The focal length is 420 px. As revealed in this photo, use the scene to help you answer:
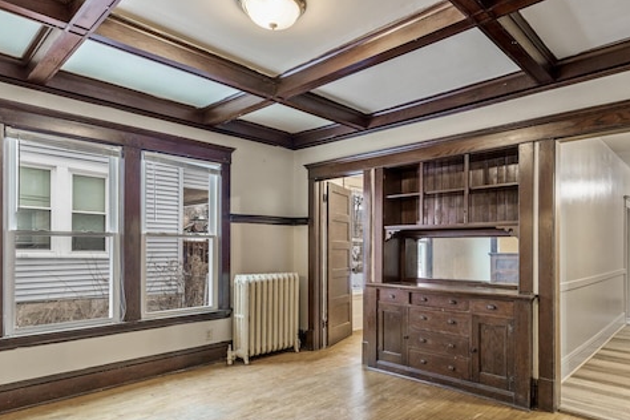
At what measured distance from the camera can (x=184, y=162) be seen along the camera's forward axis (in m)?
4.69

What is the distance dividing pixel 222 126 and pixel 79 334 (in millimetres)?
2497

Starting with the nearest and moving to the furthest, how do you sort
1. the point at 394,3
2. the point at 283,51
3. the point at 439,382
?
the point at 394,3 < the point at 283,51 < the point at 439,382

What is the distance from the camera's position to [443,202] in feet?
13.9

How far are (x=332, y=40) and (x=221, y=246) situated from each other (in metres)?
2.75

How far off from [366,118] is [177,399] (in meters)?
3.27

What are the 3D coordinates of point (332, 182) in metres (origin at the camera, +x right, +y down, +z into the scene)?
(0.26, -0.36, 5.70)

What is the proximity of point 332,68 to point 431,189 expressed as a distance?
5.76 feet

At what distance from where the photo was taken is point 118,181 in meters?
4.23

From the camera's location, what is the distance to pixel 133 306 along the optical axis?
4.18m

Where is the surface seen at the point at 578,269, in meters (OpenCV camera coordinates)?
(2.87, 0.64, 4.22)

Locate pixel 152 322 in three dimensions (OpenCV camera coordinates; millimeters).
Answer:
(-1594, 1122, 4259)

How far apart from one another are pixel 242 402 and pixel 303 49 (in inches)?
112

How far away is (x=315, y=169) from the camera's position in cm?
533

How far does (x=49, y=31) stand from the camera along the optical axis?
121 inches

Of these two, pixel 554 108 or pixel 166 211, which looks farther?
pixel 166 211

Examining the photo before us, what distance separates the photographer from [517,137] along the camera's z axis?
3.43 meters

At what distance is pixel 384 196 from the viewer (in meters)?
4.50

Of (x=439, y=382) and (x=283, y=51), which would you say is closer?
(x=283, y=51)

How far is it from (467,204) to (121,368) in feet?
11.7

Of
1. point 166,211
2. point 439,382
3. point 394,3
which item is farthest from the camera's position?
point 166,211

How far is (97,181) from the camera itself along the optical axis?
4237 mm
